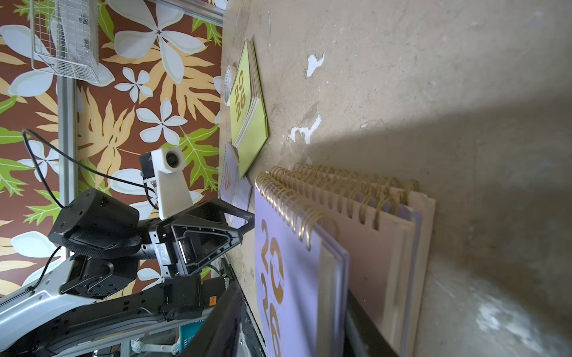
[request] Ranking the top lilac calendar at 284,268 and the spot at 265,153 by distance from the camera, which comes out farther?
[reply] the spot at 265,153
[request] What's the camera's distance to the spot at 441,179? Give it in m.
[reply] roughly 0.108 meters
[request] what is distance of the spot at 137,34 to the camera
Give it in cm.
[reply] roughly 62.5 centimeters
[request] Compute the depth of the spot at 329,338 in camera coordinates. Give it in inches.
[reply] roughly 3.0 inches
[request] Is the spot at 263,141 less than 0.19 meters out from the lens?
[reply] nope
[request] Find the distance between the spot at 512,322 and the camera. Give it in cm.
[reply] roughly 8.5 centimeters
